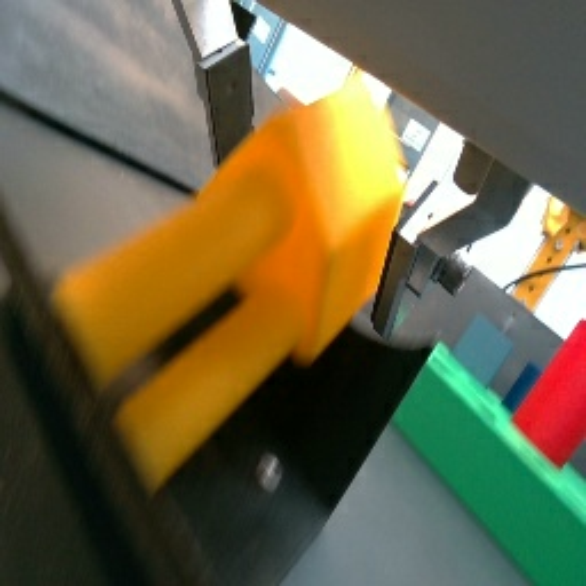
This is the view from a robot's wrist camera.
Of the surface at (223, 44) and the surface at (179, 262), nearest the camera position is the surface at (179, 262).
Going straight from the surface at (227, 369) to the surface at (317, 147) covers 5 centimetres.
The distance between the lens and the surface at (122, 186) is 28 centimetres.
